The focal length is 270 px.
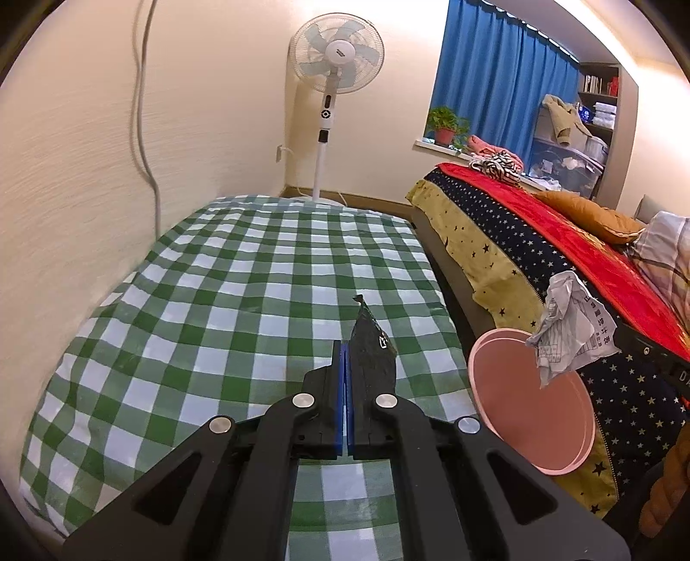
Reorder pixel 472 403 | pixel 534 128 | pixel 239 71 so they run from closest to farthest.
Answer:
pixel 472 403
pixel 239 71
pixel 534 128

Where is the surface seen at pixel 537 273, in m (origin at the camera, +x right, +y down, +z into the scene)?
(0.384, -0.017, 0.430)

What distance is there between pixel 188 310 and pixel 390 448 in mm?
287

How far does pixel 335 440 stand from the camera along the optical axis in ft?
0.216

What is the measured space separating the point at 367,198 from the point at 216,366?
60.67 inches

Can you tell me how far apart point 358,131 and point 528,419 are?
1.539 m

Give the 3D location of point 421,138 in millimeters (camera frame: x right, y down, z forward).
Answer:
(468, -875, 1405)

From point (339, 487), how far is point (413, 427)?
0.496ft

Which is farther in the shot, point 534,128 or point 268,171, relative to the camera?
point 534,128

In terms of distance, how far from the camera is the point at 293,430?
2.54 inches

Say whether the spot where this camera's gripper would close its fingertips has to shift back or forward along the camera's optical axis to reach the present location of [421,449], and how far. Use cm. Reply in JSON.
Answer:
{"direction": "back", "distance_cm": 7.5}

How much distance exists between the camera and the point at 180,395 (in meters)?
0.191

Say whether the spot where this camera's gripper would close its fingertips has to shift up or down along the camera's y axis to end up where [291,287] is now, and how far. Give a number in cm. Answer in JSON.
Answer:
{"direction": "up", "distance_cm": 2.8}

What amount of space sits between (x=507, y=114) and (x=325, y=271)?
2.494m

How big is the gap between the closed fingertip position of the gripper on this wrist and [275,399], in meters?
0.128

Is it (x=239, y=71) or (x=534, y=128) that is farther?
(x=534, y=128)

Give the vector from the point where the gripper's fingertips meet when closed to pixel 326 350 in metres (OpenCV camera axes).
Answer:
(-0.019, 0.037, 0.146)

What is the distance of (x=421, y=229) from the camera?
112.2 cm

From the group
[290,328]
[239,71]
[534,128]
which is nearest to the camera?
[290,328]

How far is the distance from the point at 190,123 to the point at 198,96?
0.060m

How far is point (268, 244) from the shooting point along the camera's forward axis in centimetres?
44.0

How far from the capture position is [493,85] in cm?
157.3

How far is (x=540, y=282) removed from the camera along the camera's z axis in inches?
16.52

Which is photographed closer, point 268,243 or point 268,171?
point 268,243

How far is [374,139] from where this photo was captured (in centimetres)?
140.3

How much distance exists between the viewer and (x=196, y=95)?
1.167 ft

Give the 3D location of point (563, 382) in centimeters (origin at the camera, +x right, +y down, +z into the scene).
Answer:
(36.5, 16.7, 30.7)
